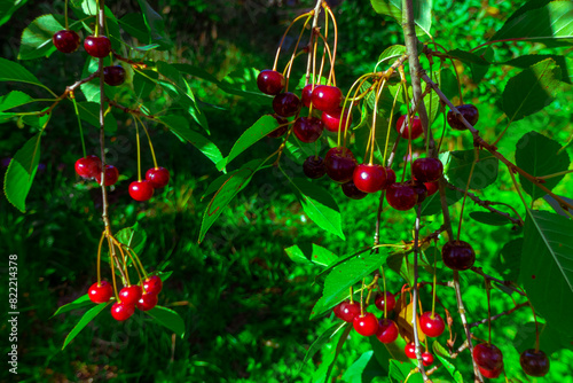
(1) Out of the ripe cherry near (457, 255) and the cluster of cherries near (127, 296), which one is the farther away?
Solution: cluster of cherries
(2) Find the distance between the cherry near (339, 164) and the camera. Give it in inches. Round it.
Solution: 14
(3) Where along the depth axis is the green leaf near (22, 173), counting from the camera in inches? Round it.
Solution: 18
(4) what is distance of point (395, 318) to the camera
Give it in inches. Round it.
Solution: 17
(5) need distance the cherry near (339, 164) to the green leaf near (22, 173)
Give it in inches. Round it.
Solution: 9
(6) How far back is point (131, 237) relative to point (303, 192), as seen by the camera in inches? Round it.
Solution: 3
